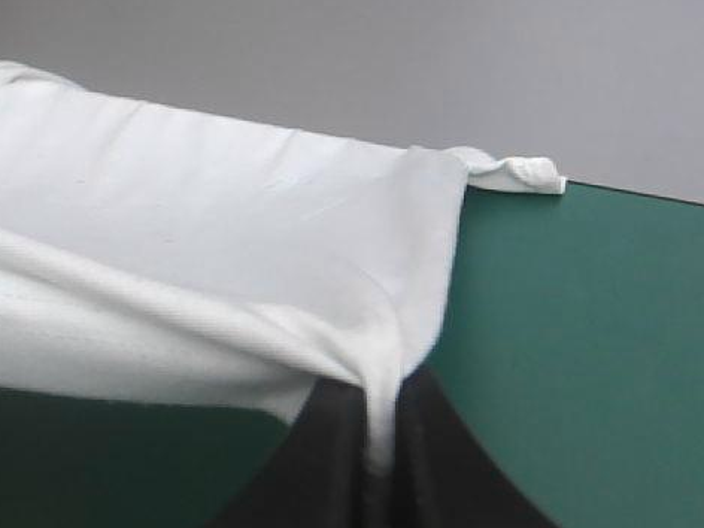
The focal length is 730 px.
Question: How far is the spot at (582, 129) from where the picture was taken? (Unit: inches) Number only.
Answer: 18.3

Question: If you measured straight from the spot at (604, 105) to the spot at (284, 461) with a ruler, what would you get? (Unit: inches) Number only.
Answer: 17.3

Question: Could you work out the distance between the spot at (361, 410) and the spot at (633, 151)? (Unit: inches) Number only.
Answer: 15.8

